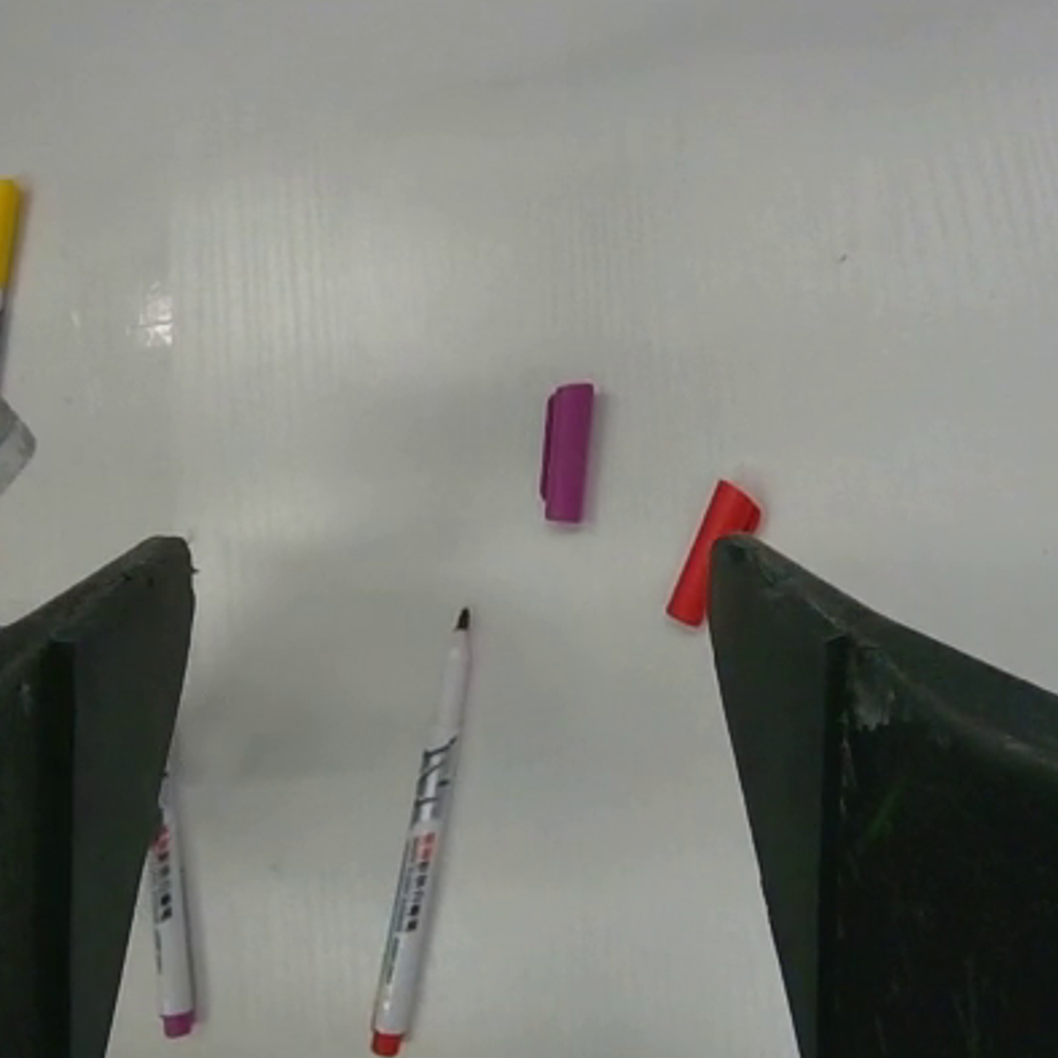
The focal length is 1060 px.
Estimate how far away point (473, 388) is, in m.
0.336
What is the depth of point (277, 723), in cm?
34.5
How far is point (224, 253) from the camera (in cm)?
37.1
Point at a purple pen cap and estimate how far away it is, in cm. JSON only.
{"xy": [573, 404], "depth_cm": 31.5}
